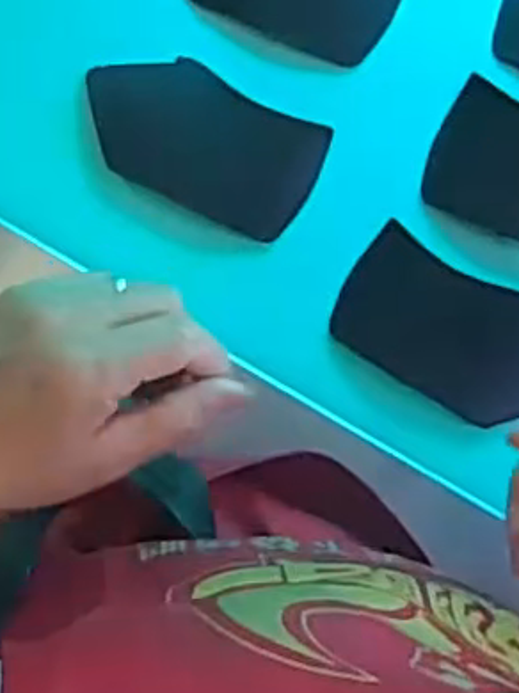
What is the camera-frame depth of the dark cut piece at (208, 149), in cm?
58.0
